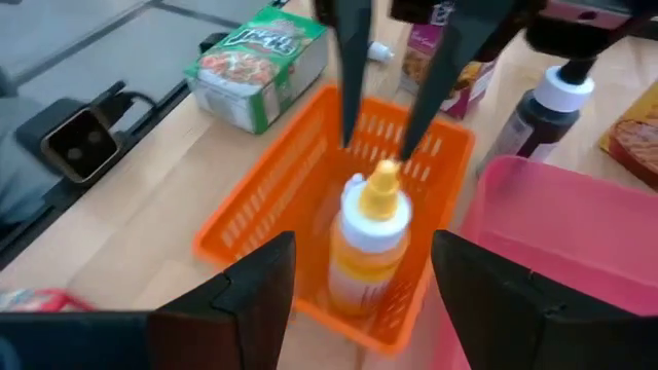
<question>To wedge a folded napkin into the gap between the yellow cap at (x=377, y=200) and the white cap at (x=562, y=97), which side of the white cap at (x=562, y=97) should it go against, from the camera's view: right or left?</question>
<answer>left</answer>
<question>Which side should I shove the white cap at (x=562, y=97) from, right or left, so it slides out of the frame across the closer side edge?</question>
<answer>left</answer>
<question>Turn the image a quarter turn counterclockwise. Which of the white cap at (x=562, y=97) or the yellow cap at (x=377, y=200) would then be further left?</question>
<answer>the white cap</answer>
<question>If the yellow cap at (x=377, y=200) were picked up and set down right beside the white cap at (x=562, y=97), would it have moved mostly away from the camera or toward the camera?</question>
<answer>away from the camera</answer>
